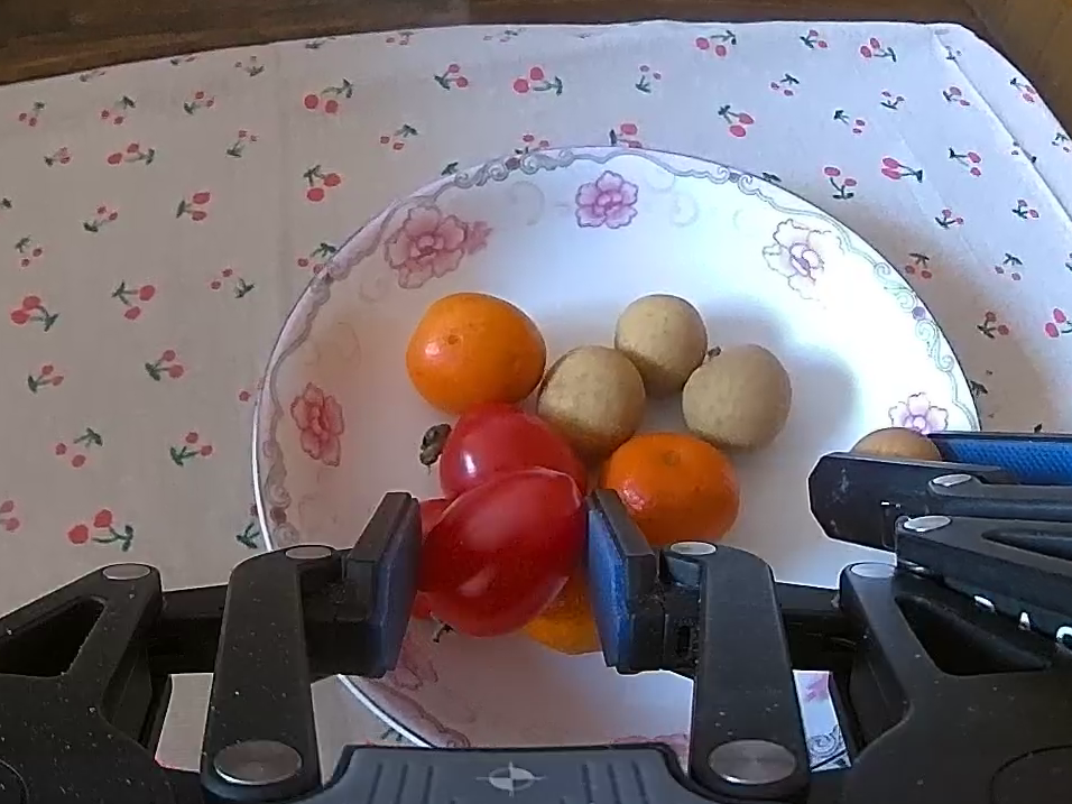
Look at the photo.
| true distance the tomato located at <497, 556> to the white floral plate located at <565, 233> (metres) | 0.14 |
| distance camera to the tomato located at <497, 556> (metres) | 0.14 |
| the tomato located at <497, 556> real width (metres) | 0.03 |
